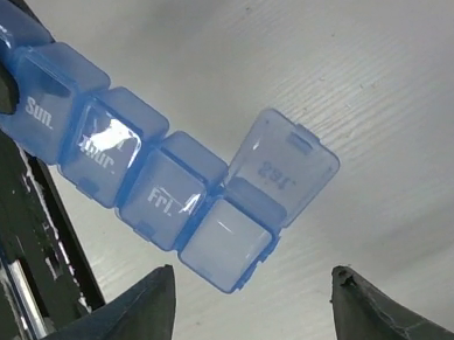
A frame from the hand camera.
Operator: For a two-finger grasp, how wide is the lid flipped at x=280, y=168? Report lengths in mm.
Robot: 31 mm
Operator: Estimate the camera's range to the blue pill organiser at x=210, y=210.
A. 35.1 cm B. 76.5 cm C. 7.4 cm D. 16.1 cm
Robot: D. 16.1 cm
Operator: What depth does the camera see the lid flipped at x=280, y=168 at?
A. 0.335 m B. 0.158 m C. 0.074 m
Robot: B. 0.158 m
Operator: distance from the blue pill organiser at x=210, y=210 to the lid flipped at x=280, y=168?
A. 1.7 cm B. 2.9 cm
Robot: B. 2.9 cm
